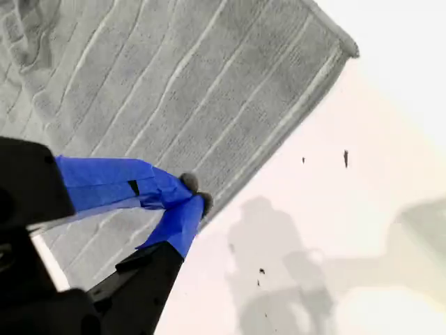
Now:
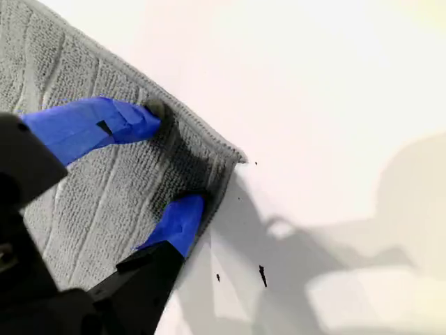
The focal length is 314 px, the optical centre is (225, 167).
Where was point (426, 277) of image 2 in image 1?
out of view
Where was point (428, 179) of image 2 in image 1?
out of view
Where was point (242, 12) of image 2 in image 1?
out of view
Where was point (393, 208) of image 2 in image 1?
out of view
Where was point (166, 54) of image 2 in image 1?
out of view
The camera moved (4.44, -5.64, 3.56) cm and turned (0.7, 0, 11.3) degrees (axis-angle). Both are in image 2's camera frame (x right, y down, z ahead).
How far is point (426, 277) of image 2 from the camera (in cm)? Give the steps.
In image 1: out of view, so can't triangulate
Estimated depth ≈ 10.2 cm
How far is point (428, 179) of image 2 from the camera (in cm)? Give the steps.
In image 1: out of view, so can't triangulate
Estimated depth ≈ 9.4 cm
